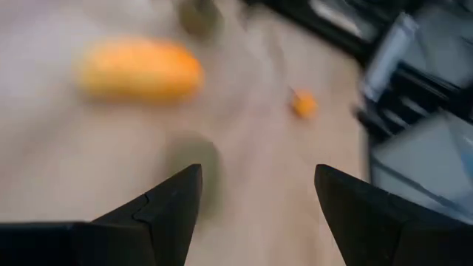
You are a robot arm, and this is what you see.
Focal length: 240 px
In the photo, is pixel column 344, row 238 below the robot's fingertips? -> Yes.
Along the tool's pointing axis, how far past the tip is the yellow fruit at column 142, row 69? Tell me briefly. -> Close to 13.4 centimeters.
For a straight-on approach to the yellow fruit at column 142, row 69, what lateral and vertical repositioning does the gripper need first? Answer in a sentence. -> The move is 10.1 centimeters left and 3.7 centimeters up.
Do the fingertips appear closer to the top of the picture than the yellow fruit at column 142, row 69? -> No.
